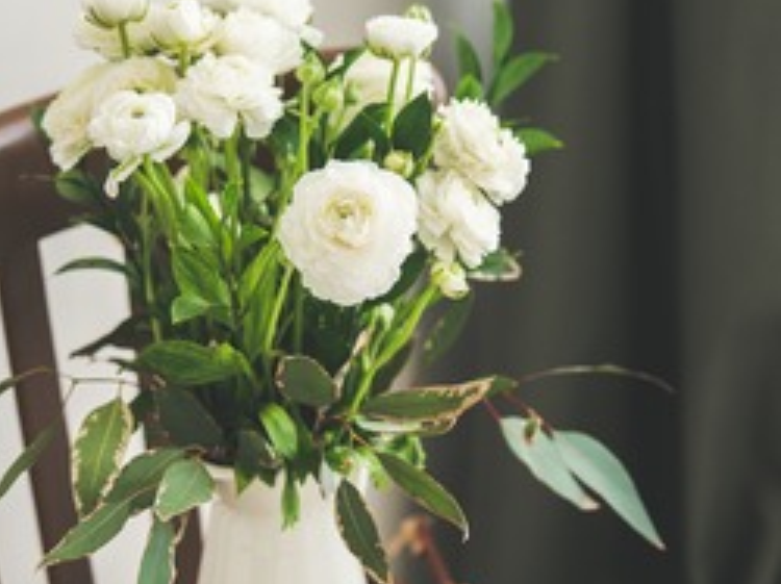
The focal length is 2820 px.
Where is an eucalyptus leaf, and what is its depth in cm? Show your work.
Location: (607, 479)
Opposite edges: (563, 432), (660, 548)
Span in the image = √((660 − 563)² + (548 − 432)²) = 151 px
Real span ≈ 8.4 cm
Depth = focal length × real span / span in the image = 2820 × 8.4 / 151 = 156.9 cm
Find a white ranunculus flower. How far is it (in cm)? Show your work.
Location: (348, 229)
Opposite edges: (332, 301), (367, 160)
Span in the image = √((367 − 332)² + (301 − 160)²) = 145 px
Real span ≈ 7.1 cm
Depth = focal length × real span / span in the image = 2820 × 7.1 / 145 = 138.1 cm
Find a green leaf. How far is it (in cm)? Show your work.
Location: (423, 407)
Opposite edges: (357, 420), (498, 382)
Span in the image = √((498 − 357)² + (420 − 382)²) = 146 px
Real span ≈ 7.6 cm
Depth = focal length × real span / span in the image = 2820 × 7.6 / 146 = 146.8 cm
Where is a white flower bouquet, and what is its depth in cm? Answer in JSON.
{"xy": [288, 251], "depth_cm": 139.0}
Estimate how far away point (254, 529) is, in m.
1.53
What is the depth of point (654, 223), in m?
2.00
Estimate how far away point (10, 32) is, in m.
1.75
